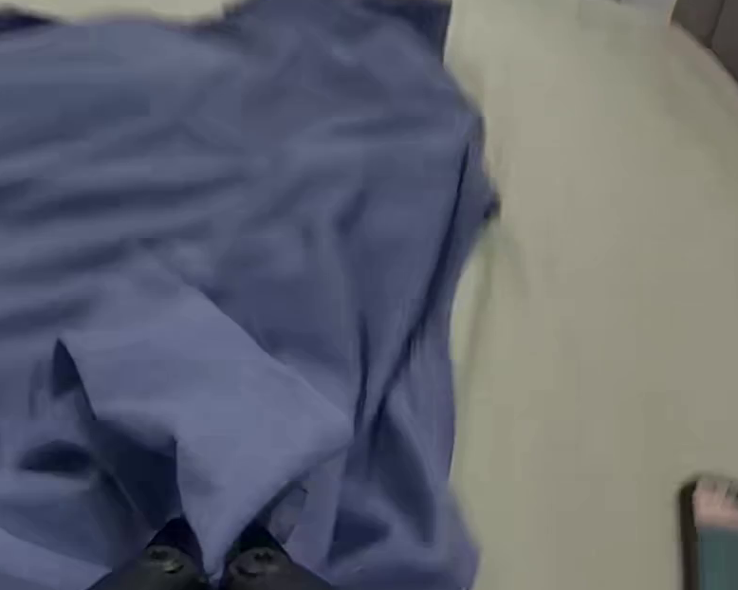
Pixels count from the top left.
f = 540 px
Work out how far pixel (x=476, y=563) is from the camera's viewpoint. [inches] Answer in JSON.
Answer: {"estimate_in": 6.9}
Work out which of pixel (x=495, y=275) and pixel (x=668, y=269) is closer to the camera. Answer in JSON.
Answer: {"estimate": "pixel (x=495, y=275)"}
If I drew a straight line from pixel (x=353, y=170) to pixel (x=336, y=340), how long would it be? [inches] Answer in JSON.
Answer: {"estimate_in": 4.3}
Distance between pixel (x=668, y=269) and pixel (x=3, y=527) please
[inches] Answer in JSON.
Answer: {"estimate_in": 14.7}
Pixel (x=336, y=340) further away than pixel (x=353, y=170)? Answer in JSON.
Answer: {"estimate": false}
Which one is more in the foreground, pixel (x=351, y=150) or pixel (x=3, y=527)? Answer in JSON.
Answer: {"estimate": "pixel (x=3, y=527)"}
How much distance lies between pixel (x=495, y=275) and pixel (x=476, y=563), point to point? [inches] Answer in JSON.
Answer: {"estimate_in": 5.8}
